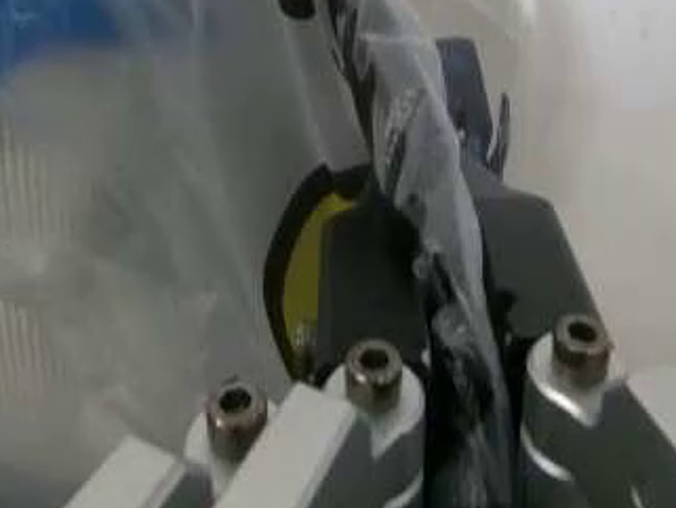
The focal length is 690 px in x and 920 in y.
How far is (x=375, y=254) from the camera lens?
0.10 meters

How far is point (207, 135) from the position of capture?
168mm

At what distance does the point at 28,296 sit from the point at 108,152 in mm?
42

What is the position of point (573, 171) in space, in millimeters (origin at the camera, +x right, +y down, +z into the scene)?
(126, -33, 364)

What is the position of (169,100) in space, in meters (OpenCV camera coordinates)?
(-0.042, -0.029, 0.170)

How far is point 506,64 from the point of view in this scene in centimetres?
32.3

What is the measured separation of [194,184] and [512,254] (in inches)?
3.95

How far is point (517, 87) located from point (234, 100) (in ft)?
0.76

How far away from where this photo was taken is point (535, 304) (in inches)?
3.73

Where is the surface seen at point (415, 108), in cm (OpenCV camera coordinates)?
(1.2, -1.7, 10.4)

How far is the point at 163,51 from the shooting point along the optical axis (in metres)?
0.16

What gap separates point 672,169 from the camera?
352 millimetres

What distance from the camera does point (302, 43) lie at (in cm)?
13.3

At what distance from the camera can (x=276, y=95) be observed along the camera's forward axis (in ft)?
0.49

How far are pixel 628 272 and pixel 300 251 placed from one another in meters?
0.28

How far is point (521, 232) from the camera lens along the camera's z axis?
4.13 inches
